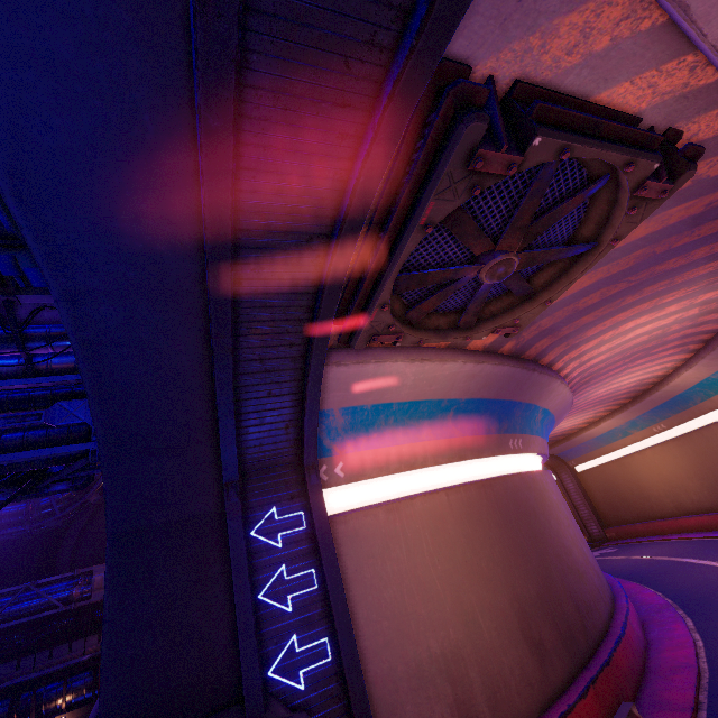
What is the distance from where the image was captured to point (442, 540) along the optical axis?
11.5 m

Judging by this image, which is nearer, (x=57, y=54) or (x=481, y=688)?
(x=57, y=54)

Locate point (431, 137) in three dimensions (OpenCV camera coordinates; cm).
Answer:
(101, -308, 499)

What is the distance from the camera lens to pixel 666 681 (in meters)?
12.1

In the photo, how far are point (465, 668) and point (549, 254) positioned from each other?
11.0 m

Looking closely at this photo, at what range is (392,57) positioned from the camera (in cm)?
414

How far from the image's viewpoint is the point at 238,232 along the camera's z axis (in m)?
5.92

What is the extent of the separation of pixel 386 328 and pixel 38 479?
1107 centimetres

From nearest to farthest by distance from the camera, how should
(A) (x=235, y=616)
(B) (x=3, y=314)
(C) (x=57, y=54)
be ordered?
(C) (x=57, y=54), (A) (x=235, y=616), (B) (x=3, y=314)

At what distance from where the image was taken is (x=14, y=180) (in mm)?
4863

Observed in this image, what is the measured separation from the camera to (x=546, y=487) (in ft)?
58.4

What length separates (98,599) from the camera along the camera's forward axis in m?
23.8

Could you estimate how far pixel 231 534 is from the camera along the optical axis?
877cm

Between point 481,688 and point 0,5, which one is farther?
point 481,688

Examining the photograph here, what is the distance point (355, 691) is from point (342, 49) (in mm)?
11416

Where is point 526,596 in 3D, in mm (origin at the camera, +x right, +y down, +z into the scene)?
(5624, 7957, 12039)

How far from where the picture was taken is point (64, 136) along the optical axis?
4.59 metres

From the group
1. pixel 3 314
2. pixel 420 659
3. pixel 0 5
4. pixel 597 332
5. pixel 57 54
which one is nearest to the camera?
pixel 0 5

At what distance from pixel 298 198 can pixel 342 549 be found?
9117mm

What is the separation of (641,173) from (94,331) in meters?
10.6

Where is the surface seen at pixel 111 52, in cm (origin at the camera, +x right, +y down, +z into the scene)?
(-274, -340, 397)

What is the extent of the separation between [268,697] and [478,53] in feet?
39.7
